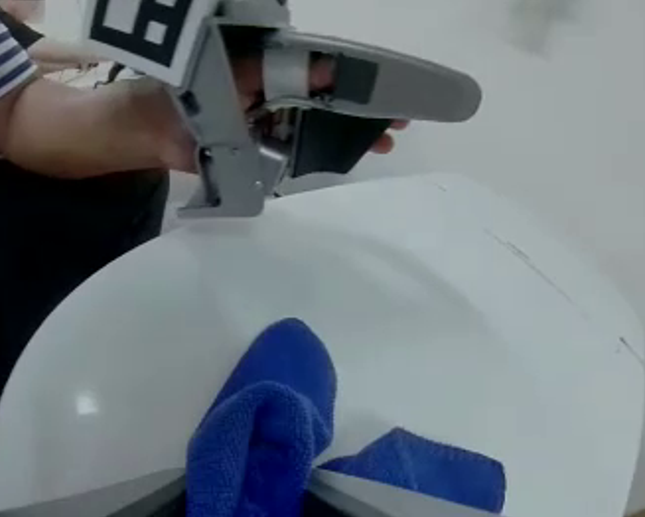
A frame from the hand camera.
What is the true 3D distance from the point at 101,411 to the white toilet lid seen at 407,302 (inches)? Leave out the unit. 8.5
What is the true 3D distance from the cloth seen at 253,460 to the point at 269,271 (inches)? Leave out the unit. 5.9
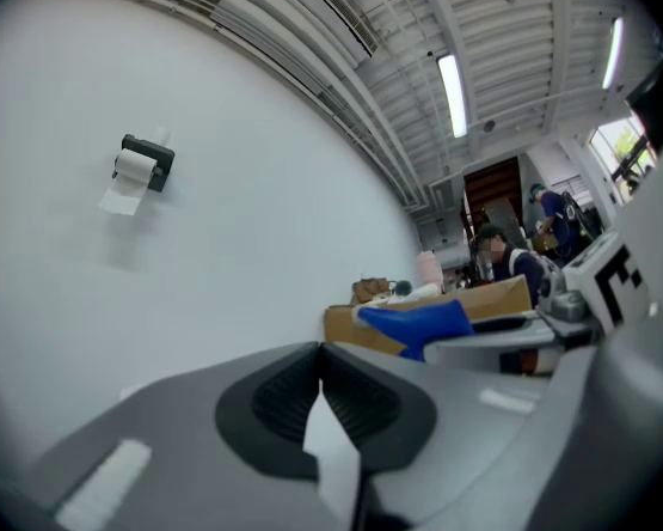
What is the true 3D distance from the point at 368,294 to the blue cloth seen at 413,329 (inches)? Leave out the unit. 36.8
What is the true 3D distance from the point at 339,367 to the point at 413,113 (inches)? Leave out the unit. 117.8
